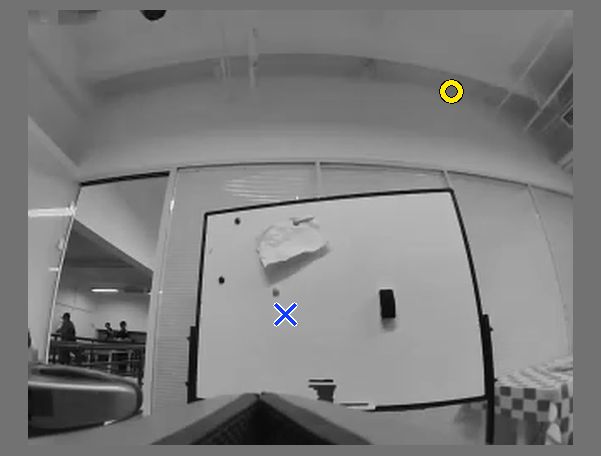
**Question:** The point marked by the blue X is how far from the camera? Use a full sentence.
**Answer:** The estimated depth of the point marked by the blue X from the camera is 94cm.

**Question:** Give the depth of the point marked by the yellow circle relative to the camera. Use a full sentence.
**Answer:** Relative to the camera, the point marked by the yellow circle sits at a depth of 270cm.

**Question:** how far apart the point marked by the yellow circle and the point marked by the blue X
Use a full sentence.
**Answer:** In the real scene, the point marked by the yellow circle and the point marked by the blue X are separated by 319cm, point to point.

